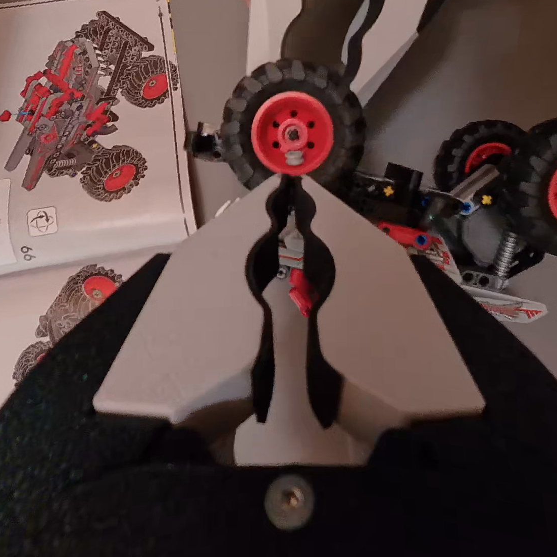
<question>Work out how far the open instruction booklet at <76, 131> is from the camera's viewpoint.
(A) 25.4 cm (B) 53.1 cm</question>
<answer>A</answer>
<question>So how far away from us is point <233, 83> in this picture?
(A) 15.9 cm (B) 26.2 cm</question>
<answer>B</answer>
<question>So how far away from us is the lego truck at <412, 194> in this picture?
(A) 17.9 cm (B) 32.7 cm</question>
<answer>A</answer>
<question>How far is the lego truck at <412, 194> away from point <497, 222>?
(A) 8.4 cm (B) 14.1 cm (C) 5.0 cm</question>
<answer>C</answer>
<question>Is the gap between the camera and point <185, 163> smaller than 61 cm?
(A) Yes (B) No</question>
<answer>A</answer>
